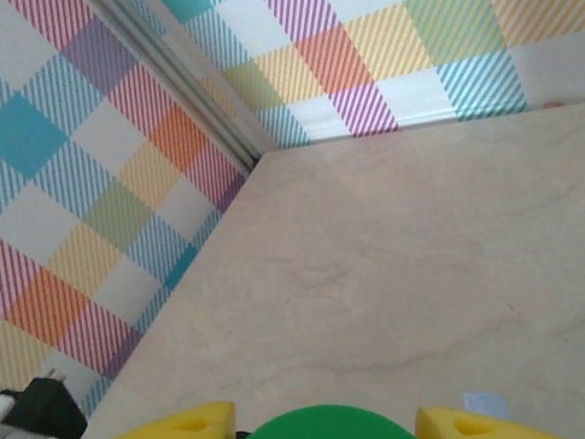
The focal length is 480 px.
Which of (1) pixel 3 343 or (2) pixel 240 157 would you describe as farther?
(2) pixel 240 157

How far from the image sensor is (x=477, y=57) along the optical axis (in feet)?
1.75

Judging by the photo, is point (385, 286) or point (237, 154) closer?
point (385, 286)

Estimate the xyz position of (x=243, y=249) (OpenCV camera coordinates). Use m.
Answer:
(-0.074, 0.045, 0.709)

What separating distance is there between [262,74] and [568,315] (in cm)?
54.4

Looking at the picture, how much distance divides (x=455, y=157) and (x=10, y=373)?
2.176ft

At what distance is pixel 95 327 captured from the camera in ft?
2.42

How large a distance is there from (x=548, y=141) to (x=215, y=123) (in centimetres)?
56.0

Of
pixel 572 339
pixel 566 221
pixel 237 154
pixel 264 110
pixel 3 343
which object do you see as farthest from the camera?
pixel 237 154

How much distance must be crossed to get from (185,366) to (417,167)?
39.1 centimetres

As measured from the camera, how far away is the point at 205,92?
2.764 feet

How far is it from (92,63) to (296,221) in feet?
1.31

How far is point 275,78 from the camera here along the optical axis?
2.403 ft

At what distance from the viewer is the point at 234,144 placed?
2.944 ft

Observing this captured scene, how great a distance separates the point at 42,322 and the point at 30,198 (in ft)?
0.59

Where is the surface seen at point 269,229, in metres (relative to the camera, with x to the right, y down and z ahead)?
(-0.034, 0.016, 0.701)

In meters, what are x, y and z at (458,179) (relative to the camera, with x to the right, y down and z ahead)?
(0.188, -0.045, 0.538)

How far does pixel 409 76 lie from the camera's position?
60.3 centimetres

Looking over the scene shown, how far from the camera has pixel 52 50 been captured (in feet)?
2.30

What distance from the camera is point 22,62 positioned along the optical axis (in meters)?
0.67

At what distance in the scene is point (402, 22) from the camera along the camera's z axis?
55.0cm

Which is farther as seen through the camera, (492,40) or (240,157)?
(240,157)

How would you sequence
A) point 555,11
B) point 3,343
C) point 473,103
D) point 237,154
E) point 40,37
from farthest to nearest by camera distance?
point 237,154 → point 40,37 → point 3,343 → point 473,103 → point 555,11
